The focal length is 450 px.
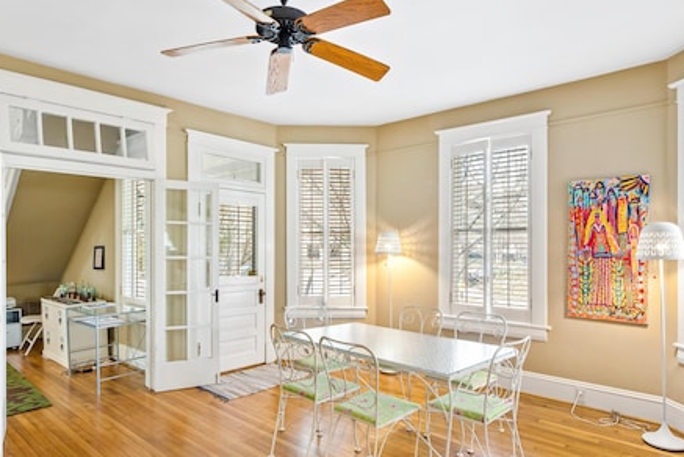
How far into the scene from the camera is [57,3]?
2.94 metres

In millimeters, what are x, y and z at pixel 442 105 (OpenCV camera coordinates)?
(1076, -1297, 4800)

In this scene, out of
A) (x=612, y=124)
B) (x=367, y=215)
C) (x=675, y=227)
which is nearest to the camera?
(x=675, y=227)

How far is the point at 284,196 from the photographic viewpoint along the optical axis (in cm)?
552

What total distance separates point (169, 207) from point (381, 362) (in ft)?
9.55

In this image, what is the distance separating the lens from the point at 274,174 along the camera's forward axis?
5.51 meters

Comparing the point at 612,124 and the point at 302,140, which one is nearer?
the point at 612,124

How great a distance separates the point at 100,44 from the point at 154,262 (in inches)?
78.0

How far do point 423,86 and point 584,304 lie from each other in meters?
2.47

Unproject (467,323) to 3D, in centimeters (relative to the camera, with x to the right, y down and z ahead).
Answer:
(129, 98, 448)

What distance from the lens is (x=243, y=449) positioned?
10.3ft

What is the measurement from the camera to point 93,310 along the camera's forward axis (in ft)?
17.4

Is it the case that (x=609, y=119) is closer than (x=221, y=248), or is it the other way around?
(x=609, y=119)

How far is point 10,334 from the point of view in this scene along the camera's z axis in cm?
607

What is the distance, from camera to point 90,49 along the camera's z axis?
357 cm

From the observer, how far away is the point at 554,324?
13.3ft

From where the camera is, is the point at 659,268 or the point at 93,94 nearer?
the point at 659,268

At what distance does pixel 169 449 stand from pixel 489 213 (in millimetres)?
3499

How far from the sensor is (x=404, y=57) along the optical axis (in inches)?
143

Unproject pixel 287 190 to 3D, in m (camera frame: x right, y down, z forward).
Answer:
(-0.66, -0.45, 5.51)

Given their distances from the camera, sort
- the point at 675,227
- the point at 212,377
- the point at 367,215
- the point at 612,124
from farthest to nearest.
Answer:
the point at 367,215 → the point at 212,377 → the point at 612,124 → the point at 675,227

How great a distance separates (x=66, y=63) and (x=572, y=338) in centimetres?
496

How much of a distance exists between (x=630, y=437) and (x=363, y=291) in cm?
301
